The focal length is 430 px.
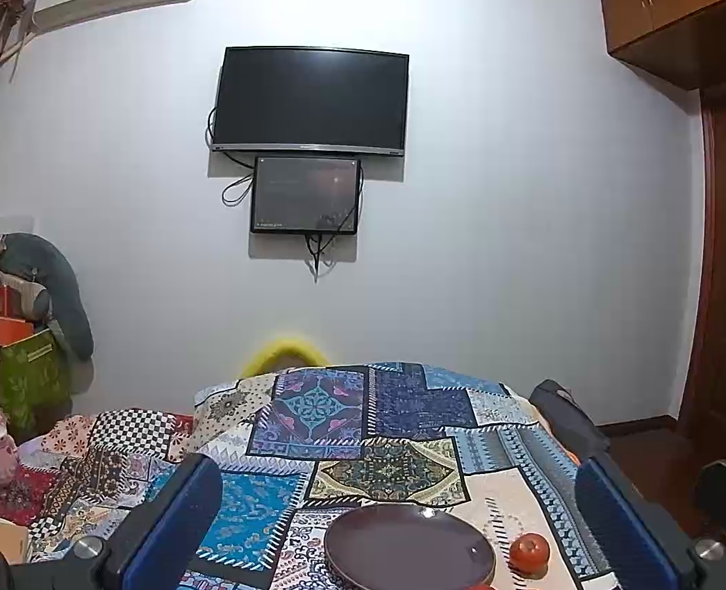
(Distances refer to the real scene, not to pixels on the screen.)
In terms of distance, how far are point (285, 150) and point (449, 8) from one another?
3.240 ft

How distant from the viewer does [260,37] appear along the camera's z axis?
1.495 meters

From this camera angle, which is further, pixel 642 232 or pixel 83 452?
pixel 642 232

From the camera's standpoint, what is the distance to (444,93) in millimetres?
1613

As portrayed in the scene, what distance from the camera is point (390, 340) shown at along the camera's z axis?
5.585ft

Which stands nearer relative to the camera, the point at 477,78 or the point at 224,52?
the point at 224,52

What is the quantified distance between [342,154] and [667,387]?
2.127 meters

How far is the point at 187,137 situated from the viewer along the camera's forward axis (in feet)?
4.958

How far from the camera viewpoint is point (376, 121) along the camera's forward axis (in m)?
1.534

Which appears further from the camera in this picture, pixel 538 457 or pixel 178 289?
pixel 178 289

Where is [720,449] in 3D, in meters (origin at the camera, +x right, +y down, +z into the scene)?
(1.848, 0.762, 1.528)

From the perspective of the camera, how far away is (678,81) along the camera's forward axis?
66.60 inches

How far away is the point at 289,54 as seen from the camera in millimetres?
1456

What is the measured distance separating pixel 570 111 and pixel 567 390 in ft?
4.375

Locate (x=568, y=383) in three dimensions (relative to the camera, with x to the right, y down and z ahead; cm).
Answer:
(98.5, 41.5, 184.7)

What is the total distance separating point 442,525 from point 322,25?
70.07 inches

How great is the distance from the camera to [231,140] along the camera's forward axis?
1.470m

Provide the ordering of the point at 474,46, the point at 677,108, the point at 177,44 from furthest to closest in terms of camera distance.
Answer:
the point at 677,108, the point at 474,46, the point at 177,44

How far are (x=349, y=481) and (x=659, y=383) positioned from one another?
2.149 meters

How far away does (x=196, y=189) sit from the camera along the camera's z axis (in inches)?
60.64

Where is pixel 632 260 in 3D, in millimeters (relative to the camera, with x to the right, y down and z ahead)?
(1327, -202, 1813)

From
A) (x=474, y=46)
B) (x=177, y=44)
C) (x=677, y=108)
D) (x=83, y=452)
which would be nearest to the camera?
(x=83, y=452)

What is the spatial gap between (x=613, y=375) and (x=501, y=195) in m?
1.095
